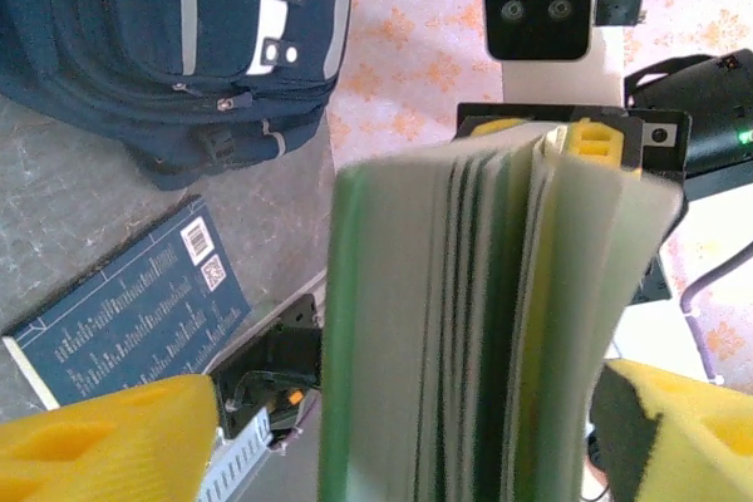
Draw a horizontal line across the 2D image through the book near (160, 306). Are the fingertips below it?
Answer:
yes
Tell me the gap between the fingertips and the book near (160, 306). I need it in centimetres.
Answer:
33.8
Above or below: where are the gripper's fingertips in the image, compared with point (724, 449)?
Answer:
above
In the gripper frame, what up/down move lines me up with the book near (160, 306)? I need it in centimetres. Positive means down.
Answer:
16.4
